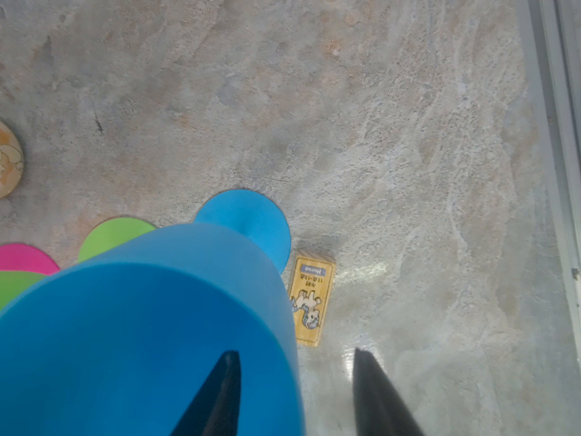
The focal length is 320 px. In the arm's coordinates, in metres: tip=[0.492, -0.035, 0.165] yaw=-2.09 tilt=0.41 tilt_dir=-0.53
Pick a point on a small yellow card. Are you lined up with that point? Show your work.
Small yellow card: pixel (312, 277)
Spot straight below the gripper: (291, 369)
Error right in the image ≈ 0.015 m
Error up in the image ≈ -0.019 m (measured parallel to the ground, though from here the point appears above the landing spot)
Image right, in the arm's axes = (cos(yaw), sin(yaw)) = (cos(-2.09), sin(-2.09)) = (-0.496, -0.868)
Image up, in the arm's axes = (-sin(yaw), cos(yaw)) = (0.868, -0.496)
Move = error right × image right + error up × image up = 0.015 × (-0.496, -0.868) + (-0.019) × (0.868, -0.496) = (-0.024, -0.004) m
New position = tip + move = (0.492, -0.035) + (-0.024, -0.004) = (0.468, -0.039) m
Length of the move = √((-0.024)² + (-0.004)²) = 0.024 m
Lined up (within 0.02 m)? 0.024 ≥ 0.02, so no
